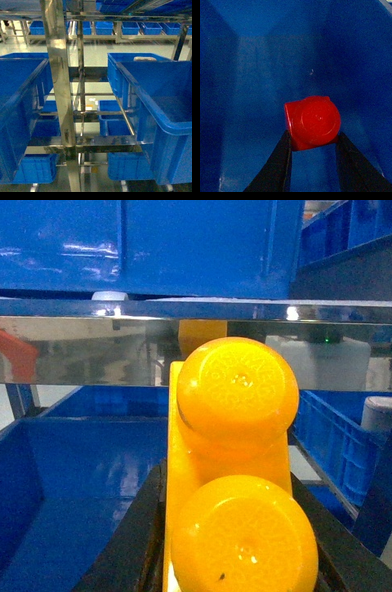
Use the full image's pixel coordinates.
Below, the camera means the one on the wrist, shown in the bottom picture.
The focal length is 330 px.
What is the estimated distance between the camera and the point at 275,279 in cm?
24.7

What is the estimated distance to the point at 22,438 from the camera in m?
0.566

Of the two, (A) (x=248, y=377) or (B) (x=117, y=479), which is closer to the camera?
(A) (x=248, y=377)

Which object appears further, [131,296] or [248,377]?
[131,296]

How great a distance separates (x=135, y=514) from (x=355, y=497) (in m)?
0.712

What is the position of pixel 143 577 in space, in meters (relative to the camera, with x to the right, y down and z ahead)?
(-0.010, 0.035, 0.061)

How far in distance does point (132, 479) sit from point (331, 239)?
582 mm

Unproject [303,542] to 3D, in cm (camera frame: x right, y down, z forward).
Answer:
(2.0, 2.8, 6.1)

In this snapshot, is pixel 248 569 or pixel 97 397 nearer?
pixel 248 569

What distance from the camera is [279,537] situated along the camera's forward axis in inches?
2.36

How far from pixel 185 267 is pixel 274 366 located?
19.6 centimetres

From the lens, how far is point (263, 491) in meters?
0.063

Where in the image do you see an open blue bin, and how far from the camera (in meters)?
[40, 509], 0.596 meters

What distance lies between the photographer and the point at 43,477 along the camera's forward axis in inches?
24.16

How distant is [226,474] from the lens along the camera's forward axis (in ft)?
0.240

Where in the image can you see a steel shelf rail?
[164, 340]

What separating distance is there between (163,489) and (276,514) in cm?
2.4

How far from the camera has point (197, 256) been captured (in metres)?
0.237

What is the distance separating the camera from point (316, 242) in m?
0.676
